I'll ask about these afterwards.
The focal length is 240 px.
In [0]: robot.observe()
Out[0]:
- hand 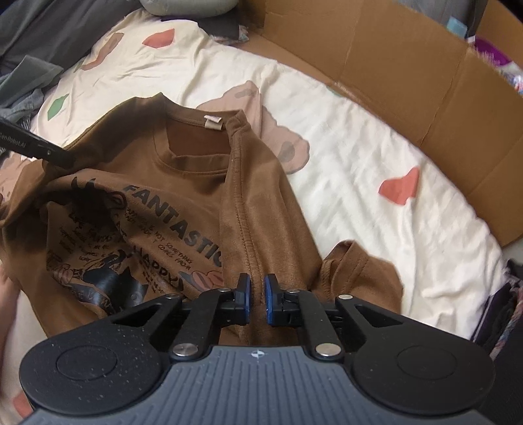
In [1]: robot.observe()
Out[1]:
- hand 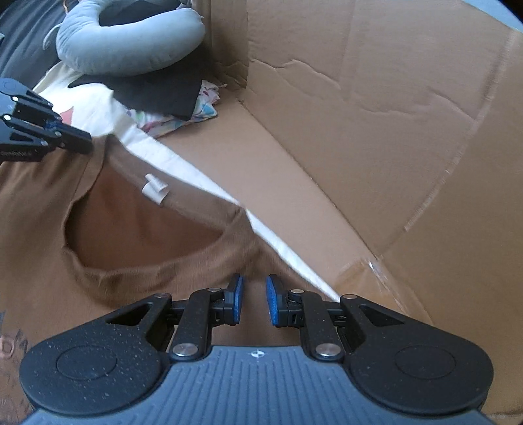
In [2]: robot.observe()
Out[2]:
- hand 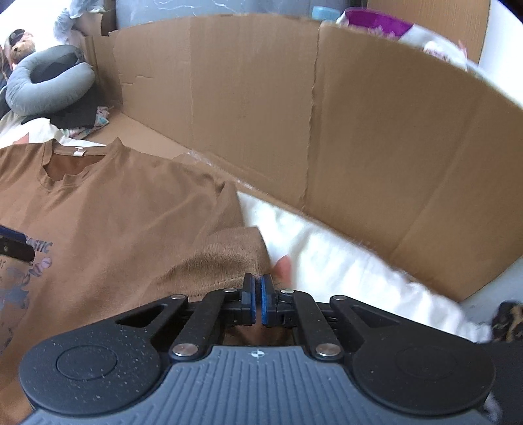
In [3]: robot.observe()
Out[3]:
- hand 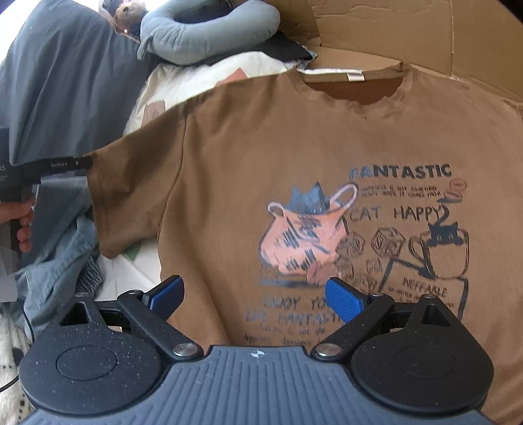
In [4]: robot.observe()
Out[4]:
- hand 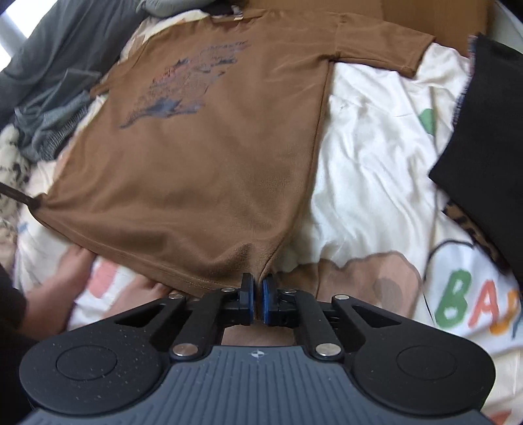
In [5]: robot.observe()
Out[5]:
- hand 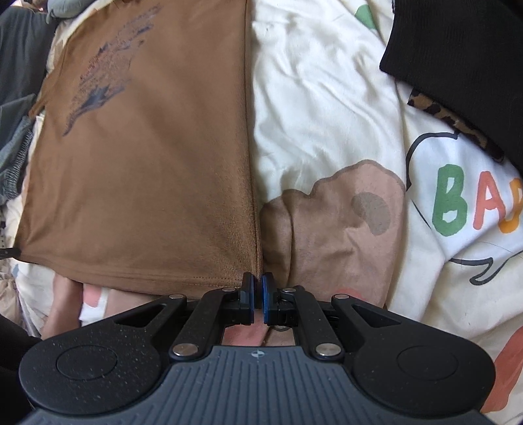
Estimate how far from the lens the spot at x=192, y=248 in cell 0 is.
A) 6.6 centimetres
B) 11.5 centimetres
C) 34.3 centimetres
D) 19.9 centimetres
D
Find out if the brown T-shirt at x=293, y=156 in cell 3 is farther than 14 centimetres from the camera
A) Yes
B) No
A
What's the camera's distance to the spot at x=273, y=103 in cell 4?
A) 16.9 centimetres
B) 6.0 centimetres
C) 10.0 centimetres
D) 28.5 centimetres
D
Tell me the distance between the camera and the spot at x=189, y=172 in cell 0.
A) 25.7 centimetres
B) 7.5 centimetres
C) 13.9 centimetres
A
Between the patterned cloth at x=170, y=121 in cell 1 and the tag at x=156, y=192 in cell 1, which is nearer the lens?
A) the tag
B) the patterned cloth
A
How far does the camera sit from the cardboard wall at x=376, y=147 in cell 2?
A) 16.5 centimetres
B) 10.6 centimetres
A
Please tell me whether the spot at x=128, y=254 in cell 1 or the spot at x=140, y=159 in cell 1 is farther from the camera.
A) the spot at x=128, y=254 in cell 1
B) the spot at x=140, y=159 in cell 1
B
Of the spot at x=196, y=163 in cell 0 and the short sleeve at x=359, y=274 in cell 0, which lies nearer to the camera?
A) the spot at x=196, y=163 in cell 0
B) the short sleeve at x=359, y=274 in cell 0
B
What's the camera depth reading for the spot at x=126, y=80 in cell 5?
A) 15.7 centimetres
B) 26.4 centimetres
B
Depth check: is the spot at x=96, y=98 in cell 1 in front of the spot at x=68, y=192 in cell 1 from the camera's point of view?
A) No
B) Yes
A
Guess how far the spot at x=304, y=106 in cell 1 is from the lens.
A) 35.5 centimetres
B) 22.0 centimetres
B
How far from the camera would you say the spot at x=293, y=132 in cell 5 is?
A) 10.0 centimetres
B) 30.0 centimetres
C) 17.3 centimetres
C
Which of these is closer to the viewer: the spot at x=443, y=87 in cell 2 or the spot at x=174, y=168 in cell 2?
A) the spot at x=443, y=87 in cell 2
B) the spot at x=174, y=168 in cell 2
A
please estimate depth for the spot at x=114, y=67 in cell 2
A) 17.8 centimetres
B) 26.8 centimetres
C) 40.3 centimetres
C
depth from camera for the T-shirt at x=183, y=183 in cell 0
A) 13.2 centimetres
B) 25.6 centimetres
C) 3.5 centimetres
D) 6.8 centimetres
B
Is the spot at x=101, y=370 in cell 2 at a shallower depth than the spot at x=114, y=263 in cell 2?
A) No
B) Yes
B
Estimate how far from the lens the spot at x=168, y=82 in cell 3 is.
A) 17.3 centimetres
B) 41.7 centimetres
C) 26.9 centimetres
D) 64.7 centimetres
B
